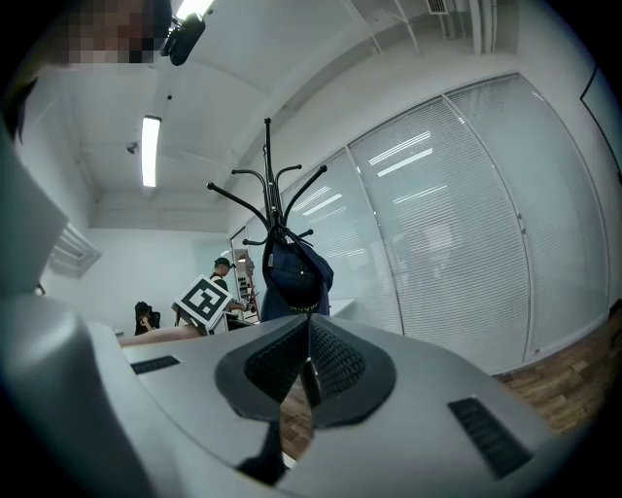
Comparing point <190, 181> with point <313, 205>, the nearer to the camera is point <313, 205>.
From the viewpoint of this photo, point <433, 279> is 90 cm away.
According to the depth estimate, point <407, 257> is 103 cm from the camera.
